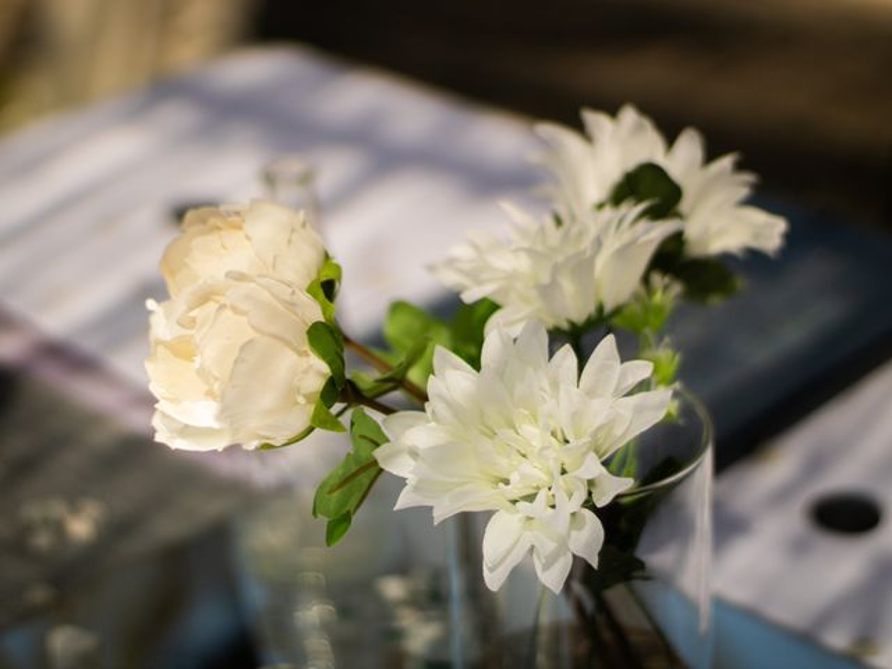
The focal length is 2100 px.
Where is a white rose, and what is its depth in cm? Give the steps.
Location: (233, 364)
Endpoints: (159, 441), (303, 291)
Apparent size = √((303 - 159)² + (441 - 291)²) = 208 px
Actual size ≈ 7.1 cm
Distance from the camera = focal length · actual size / apparent size = 2100 · 7.1 / 208 = 71.7 cm
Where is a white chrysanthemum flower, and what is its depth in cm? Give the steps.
Location: (523, 448)
Endpoints: (397, 501), (665, 389)
Apparent size = √((665 - 397)² + (501 - 389)²) = 290 px
Actual size ≈ 10.1 cm
Distance from the camera = focal length · actual size / apparent size = 2100 · 10.1 / 290 = 73.1 cm
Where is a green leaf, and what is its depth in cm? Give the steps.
Location: (350, 477)
Endpoints: (326, 540), (372, 418)
Apparent size = √((372 - 326)² + (540 - 418)²) = 130 px
Actual size ≈ 4.7 cm
Distance from the camera = focal length · actual size / apparent size = 2100 · 4.7 / 130 = 75.9 cm
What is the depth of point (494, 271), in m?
0.807
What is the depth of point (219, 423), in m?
0.727
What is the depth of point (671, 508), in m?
0.805
